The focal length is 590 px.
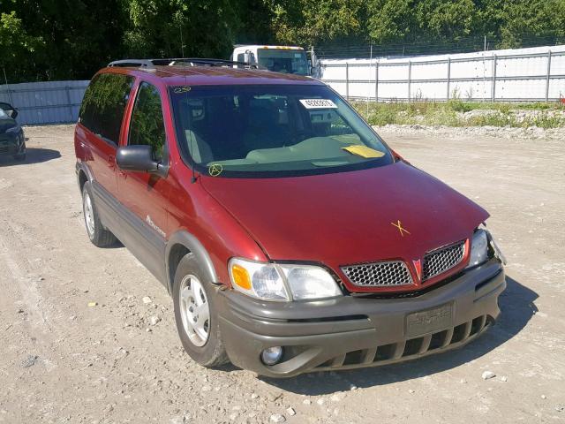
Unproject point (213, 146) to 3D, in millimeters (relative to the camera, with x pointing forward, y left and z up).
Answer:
(4113, 487, 462)

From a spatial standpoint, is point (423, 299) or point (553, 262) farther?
point (553, 262)

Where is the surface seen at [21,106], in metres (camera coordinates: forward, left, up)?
(22.64, 10.09, 4.08)

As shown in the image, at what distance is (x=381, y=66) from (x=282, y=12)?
22.9ft

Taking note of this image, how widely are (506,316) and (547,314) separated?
1.09ft

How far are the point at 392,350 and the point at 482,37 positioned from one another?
62.2 meters

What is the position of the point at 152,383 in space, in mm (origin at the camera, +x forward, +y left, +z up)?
(3576, 795, -1049)

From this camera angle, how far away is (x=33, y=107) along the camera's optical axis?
22969 millimetres

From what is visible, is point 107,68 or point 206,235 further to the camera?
point 107,68

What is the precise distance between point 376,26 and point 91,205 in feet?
179

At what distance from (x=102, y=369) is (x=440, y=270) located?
2.21 meters

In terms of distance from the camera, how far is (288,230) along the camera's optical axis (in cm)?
327

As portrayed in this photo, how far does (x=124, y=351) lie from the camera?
13.1ft

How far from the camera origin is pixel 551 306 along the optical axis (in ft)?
15.0

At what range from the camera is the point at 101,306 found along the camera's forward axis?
479 centimetres

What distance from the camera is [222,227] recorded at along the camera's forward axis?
132 inches

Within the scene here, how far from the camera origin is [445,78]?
2702 cm

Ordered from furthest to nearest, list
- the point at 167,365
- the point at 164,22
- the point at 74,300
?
1. the point at 164,22
2. the point at 74,300
3. the point at 167,365

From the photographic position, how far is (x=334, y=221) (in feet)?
11.1

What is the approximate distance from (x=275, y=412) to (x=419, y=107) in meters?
21.2

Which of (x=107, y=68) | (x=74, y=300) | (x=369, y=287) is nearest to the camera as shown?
(x=369, y=287)

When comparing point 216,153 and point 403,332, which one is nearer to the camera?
point 403,332

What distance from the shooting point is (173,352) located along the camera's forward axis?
3955mm
